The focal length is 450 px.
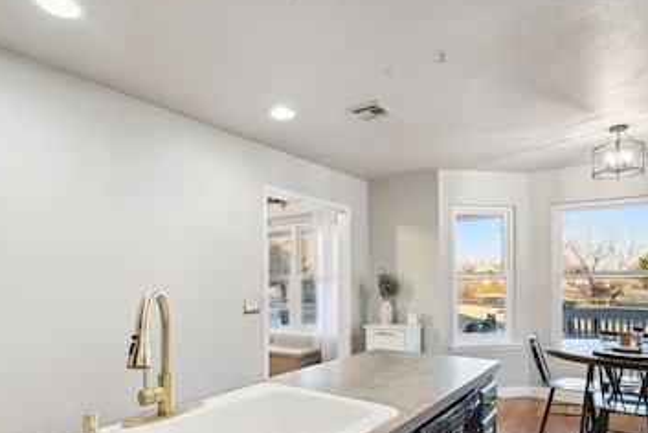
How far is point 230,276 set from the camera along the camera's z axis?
341 cm

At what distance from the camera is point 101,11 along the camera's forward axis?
6.80 feet

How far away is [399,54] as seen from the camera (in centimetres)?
245

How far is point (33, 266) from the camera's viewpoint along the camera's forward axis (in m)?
2.30

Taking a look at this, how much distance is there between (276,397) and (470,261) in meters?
3.89

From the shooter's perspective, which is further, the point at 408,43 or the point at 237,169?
the point at 237,169

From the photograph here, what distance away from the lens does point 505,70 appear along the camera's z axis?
2623mm

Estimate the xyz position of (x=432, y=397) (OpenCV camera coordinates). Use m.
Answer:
(0.39, 0.66, 1.52)

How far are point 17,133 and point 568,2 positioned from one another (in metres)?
2.64

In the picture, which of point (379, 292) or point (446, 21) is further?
point (379, 292)

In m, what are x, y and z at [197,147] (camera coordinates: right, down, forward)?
(-0.90, -0.46, 3.31)

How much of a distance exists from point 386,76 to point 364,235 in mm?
2774

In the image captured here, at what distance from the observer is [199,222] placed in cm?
323

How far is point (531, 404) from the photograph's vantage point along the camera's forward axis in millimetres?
4402

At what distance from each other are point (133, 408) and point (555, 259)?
14.3 feet

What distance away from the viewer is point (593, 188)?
4659mm

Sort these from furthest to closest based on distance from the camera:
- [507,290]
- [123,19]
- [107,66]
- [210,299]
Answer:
1. [507,290]
2. [210,299]
3. [107,66]
4. [123,19]

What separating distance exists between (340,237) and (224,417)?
3.68m

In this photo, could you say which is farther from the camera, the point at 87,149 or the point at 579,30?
the point at 87,149

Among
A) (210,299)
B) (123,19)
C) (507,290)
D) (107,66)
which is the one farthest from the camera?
(507,290)

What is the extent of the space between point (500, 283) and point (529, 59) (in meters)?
3.05

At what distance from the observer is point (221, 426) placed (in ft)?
4.53

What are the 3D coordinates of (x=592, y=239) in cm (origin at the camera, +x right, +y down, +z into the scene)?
(283, 28, 470)
